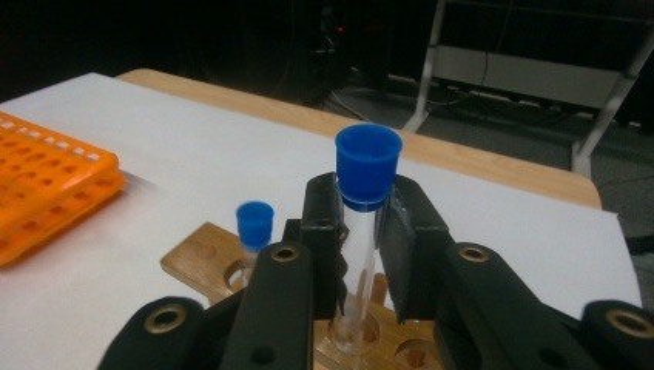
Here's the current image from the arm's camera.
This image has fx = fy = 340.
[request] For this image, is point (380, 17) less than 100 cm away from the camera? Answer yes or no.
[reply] No.
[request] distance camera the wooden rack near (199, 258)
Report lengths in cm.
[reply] 17.6 cm.
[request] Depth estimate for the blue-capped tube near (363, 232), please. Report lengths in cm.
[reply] 8.5 cm.
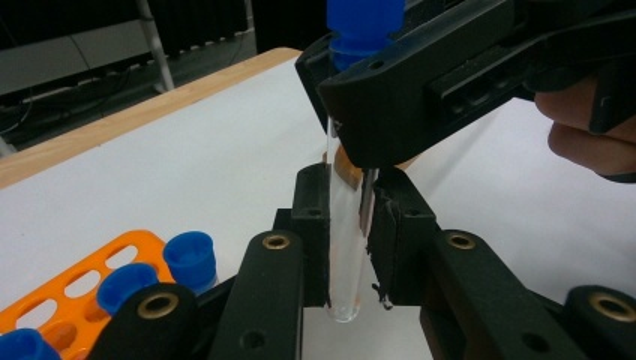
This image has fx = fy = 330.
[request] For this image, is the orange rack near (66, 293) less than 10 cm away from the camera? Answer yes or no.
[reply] No.
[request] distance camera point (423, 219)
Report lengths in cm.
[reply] 7.4 cm.
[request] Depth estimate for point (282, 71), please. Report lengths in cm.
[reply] 51.2 cm.
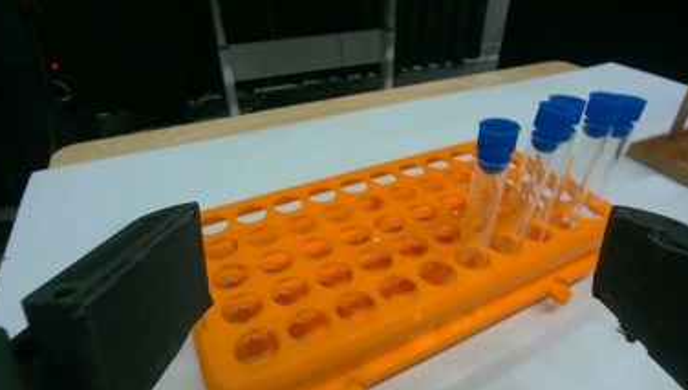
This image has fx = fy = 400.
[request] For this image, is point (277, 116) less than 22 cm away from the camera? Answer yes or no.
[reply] No.
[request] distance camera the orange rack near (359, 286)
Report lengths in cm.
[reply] 18.8 cm.
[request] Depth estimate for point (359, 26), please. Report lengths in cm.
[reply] 213.7 cm.
